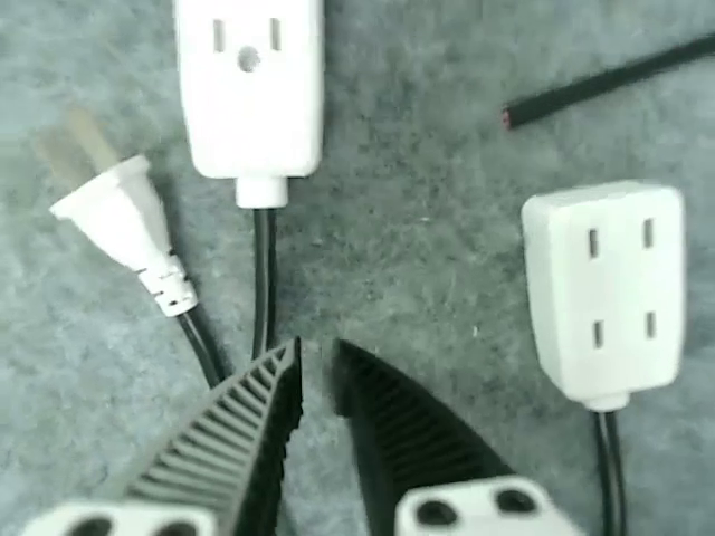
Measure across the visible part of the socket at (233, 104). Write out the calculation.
Real size ≈ 2.8 cm
Endpoints: (182, 104), (323, 104)
Size in the image = 323 − 182 = 141 px
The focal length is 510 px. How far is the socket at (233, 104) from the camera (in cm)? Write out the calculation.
Distance = focal length × real size / size in the image = 510 × 2.8 / 141 = 10.1 cm
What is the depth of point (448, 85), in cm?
11.7
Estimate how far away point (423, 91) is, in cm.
11.7
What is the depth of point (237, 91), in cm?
10.1
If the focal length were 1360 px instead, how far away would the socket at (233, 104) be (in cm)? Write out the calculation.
Distance = focal length × real size / size in the image = 1360 × 2.8 / 141 = 27.0 cm
